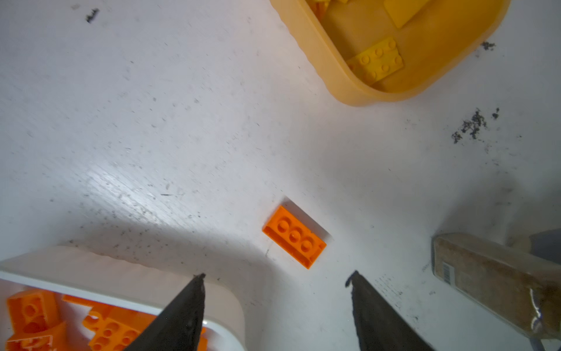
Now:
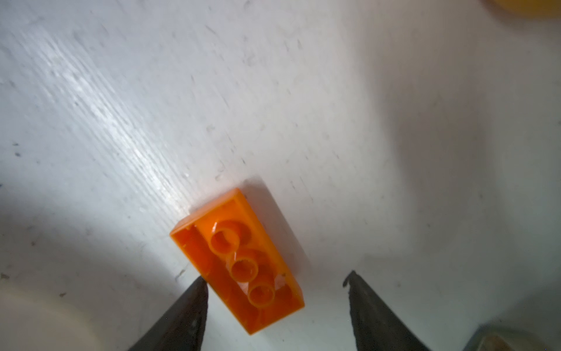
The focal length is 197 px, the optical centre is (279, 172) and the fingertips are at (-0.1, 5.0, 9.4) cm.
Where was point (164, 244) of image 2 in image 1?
[258, 238]
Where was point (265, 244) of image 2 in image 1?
[299, 223]
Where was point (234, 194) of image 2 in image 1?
[281, 205]
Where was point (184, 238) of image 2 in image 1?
[267, 231]
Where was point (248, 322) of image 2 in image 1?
[304, 262]
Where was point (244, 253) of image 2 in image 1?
[292, 230]
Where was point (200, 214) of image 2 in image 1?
[270, 219]
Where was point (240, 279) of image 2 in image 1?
[294, 242]
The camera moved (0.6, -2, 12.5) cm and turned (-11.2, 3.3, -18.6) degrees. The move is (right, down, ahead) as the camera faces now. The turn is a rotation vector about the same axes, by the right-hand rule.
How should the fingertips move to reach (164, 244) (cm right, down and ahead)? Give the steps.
Same point in image 1: (258, 238)
Lens distortion: small
With the camera's turn undone = (258, 238) rotated by (11.2, -3.3, 18.6) degrees = (234, 187)
Shift in x = 234 - 164 = 70 px
Pixels from centre = 234 - 279 = -45 px
Depth = (focal length * move right - pixels from centre * move ahead) / shift = (197 * 0.6 - (-45) * 12.5) / 70 = (118.2 - (-562.5)) / 70 = 680.7 / 70 = 9.7 cm
Right of the camera ≈ -5.7 cm
Down from the camera ≈ 3.3 cm
From the fingertips = (right, down, depth) - fingertips = (-5.7, 3.3, 9.7) - (-0.1, 5.0, 9.4) = (-5.6, -1.7, 0.3) cm
Is that point where the fingertips would close? no
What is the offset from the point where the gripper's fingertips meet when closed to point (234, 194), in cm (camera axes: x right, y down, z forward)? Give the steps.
Same point in image 1: (281, 205)
Lens distortion: small
With the camera's turn undone = (281, 205) rotated by (11.2, -3.3, 18.6) degrees = (266, 164)
Shift in x = 266 - 234 = 32 px
Pixels from centre = 266 - 279 = -13 px
Depth = (focal length * move right - pixels from centre * move ahead) / shift = (197 * 0.6 - (-13) * 12.5) / 32 = (118.2 - (-162.5)) / 32 = 280.7 / 32 = 8.8 cm
Right of the camera = (x - centre x) * depth / focal length = (234 - 279) * 8.8 / 197 = -2.0 cm
Down from the camera = (y - centre y) * depth / focal length = (194 - 172) * 8.8 / 197 = 1.0 cm
From the fingertips = (right, down, depth) - fingertips = (-2.0, 1.0, 8.8) - (-0.1, 5.0, 9.4) = (-1.9, -4.0, -0.6) cm
Is that point where the fingertips would close? no
